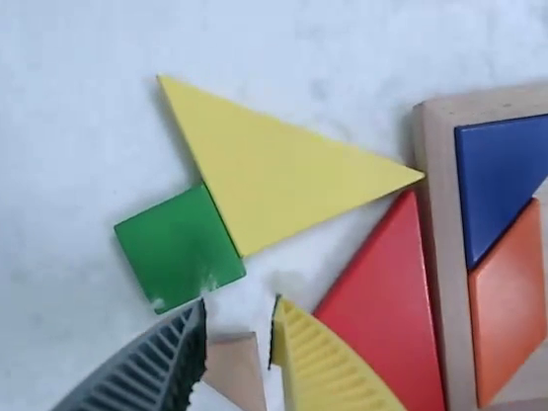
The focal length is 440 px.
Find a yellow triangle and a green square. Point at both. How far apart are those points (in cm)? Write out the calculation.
Yellow triangle: pixel (282, 174), depth: about 15.5 cm
Green square: pixel (178, 247), depth: about 15.7 cm
Gap in the image plane: about 4.5 cm
Depth gap = 15.7 - 15.5 = 0.2 cm
Total distance = sqrt(gap in the image plane^2 + depth gap^2) = sqrt(4.5^2 + 0.2^2) = 4.5 cm
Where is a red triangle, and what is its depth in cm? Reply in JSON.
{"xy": [390, 306], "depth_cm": 15.6}
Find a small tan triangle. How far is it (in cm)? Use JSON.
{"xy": [237, 375], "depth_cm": 16.6}
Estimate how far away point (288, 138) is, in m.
0.15
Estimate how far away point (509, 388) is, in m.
0.17
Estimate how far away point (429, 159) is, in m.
0.16
